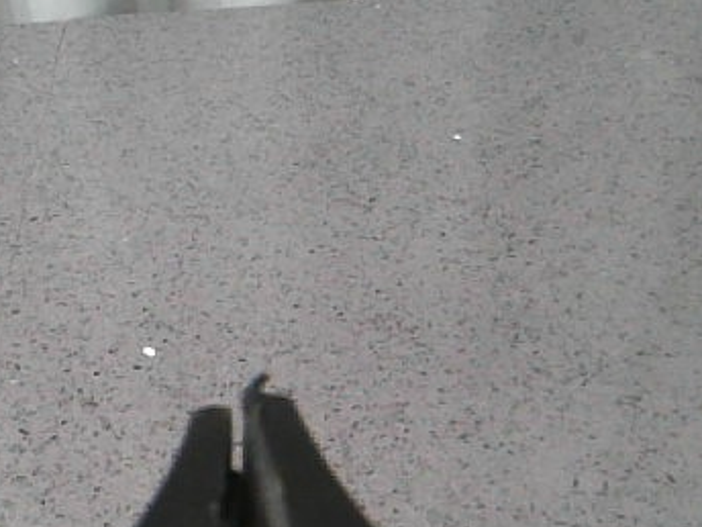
Camera-to-point at (x=603, y=168) range? Roughly is fine. Answer: approx. 501 millimetres
I want the one farther from the camera, the point at (x=554, y=493) or the point at (x=274, y=399). Answer: the point at (x=554, y=493)
Which is more close to camera, the point at (x=423, y=427) or the point at (x=352, y=62)? Answer: the point at (x=423, y=427)
